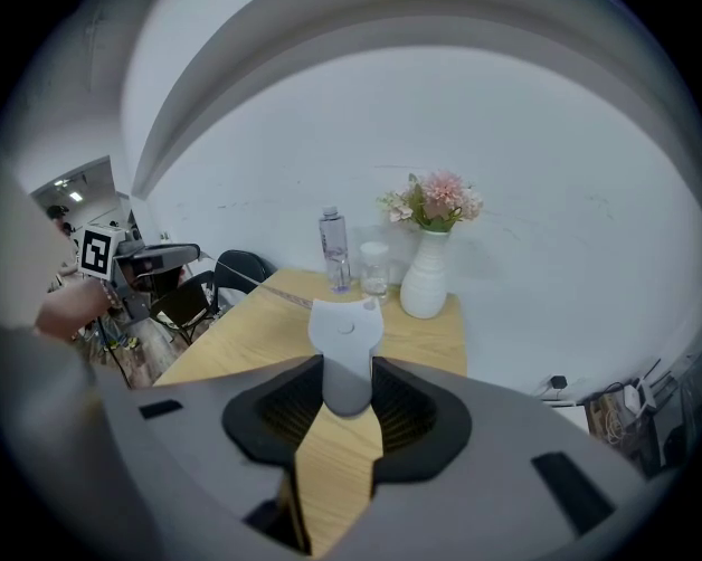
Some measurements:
Give the depth of the white tape measure at pixel (347, 331) relative to the camera.

Around 11.8 cm.

Would the spot at (423, 373) be farther from the viewpoint than the spot at (509, 289)?

No

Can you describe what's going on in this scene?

A gripper with black fingers holds a small white object over a light wooden table set against a white wall. On the table are a clear bottle, a clear jar and a vase of pink flowers. On the left, another device with a black-and-white square marker is near a hand, with dark chairs behind.

The spot at (299, 380) or the spot at (340, 420), farther from camera?

The spot at (340, 420), I'd say.

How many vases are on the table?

There is one vase on the table.

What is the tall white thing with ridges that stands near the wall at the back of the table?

It is a white vase holding a bunch of flowers.

Is the spot at (295, 214) nearer to the point the photo was taken from than the spot at (340, 400)?

No

